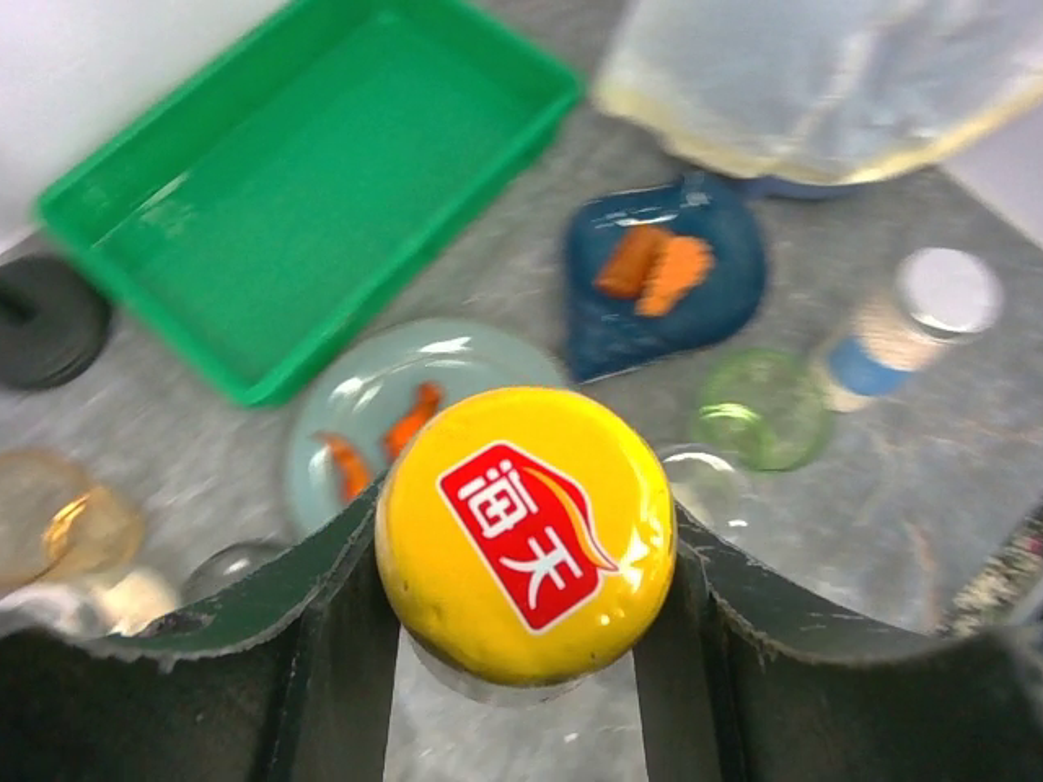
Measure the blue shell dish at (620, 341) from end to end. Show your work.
True size ≈ 16.2 cm
Edges: (568, 297), (762, 242)
Size in the image = √((762 - 568)² + (297 - 242)²) = 202 px
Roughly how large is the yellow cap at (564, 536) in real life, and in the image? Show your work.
True size ≈ 3.7 cm
Edges: (377, 536), (675, 536)
Size in the image = 675 - 377 = 298 px
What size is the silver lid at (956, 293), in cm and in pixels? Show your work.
True size ≈ 6.5 cm
Edges: (897, 293), (1003, 293)
Size in the image = 1003 - 897 = 106 px
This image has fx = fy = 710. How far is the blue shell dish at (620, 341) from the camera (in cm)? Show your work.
Distance from the camera = focal length × true size / size in the image = 710 × 16.2 / 202 = 56.9 cm
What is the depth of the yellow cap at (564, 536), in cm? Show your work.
Distance from the camera = focal length × true size / size in the image = 710 × 3.7 / 298 = 8.8 cm
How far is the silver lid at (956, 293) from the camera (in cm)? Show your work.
Distance from the camera = focal length × true size / size in the image = 710 × 6.5 / 106 = 43.5 cm
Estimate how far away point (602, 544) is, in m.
0.081
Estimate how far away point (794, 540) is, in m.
0.508
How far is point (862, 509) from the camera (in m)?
0.517
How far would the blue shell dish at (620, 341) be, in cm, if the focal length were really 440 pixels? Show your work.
Distance from the camera = focal length × true size / size in the image = 440 × 16.2 / 202 = 35.3 cm
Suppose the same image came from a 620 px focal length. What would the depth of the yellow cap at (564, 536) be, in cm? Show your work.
Distance from the camera = focal length × true size / size in the image = 620 × 3.7 / 298 = 7.7 cm
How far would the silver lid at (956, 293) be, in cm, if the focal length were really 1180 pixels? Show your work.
Distance from the camera = focal length × true size / size in the image = 1180 × 6.5 / 106 = 72.4 cm
